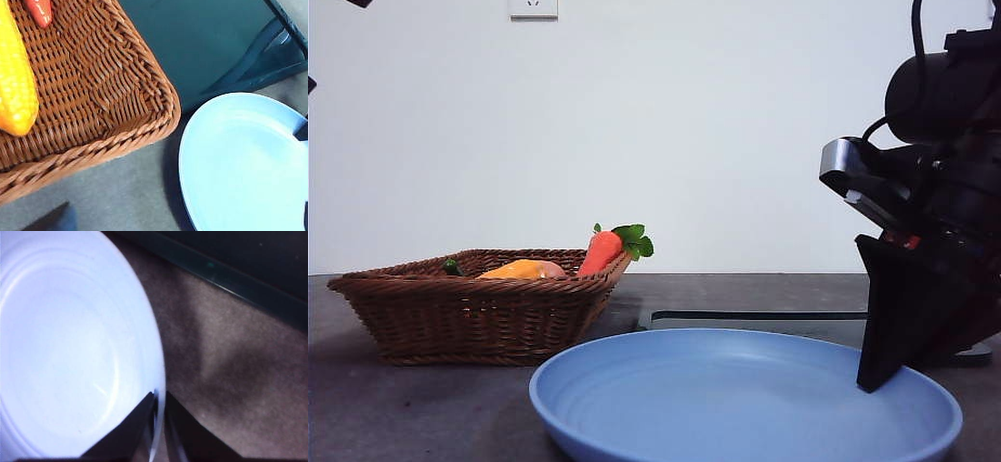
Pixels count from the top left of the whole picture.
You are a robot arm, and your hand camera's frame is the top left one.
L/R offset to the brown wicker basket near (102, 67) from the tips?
3.0in to the left
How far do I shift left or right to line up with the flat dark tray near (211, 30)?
0.9in to the right
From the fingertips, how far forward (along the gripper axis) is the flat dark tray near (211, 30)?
15.2in
